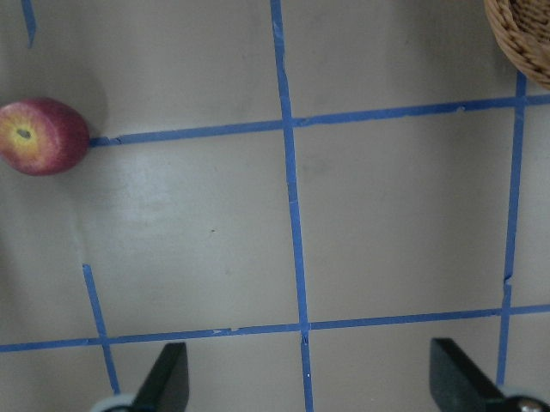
Input: Give the distance from the end effector fingertips to the red apple near (x=45, y=135). (Unit: millimetres) Tell me briefly.
Output: About 323 mm straight-line.
